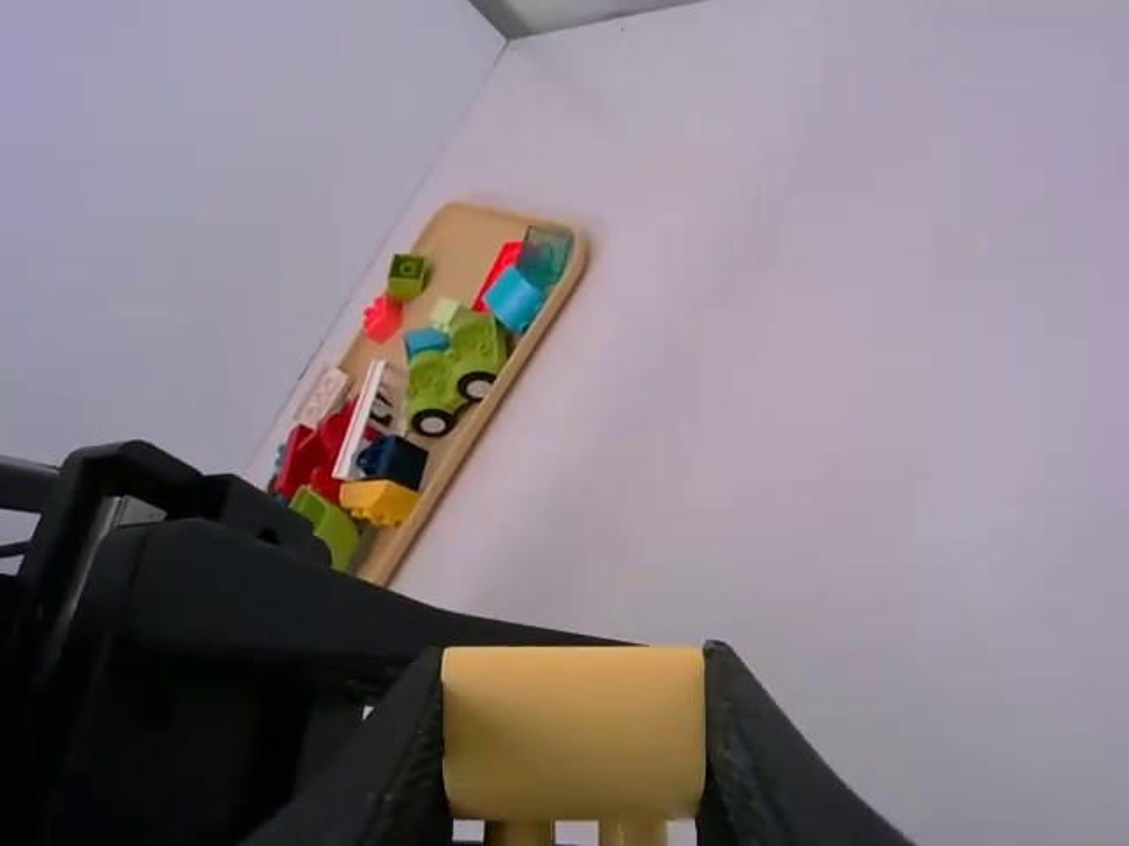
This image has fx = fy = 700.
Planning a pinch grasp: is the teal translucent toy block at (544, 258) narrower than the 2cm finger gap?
No

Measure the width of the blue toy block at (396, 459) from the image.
Approx. 3.0cm

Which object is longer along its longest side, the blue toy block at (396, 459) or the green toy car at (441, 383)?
The green toy car

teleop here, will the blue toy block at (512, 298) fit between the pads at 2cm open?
No

